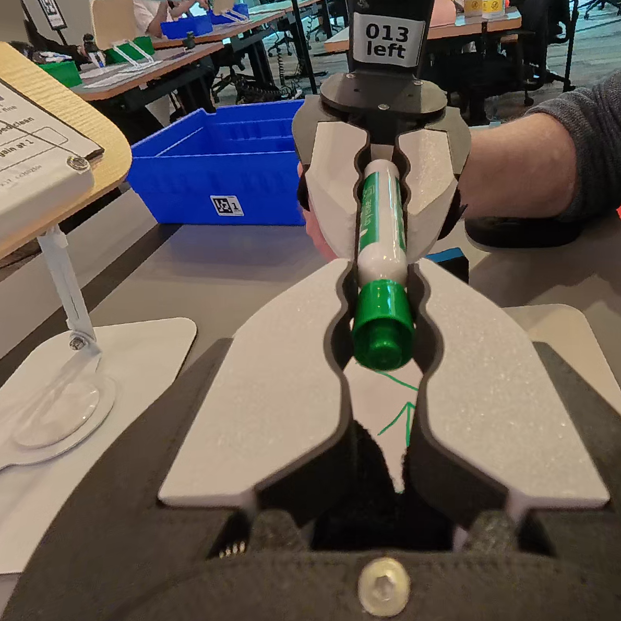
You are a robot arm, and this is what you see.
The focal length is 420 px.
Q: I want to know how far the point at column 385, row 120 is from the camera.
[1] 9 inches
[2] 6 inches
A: 1
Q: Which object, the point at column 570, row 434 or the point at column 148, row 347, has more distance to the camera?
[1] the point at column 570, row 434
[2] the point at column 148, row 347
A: 2
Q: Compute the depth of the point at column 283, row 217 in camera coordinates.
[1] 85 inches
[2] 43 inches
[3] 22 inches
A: 3
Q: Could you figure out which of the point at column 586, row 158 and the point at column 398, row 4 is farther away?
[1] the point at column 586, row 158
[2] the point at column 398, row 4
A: 1
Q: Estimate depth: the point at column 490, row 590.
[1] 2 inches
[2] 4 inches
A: 1
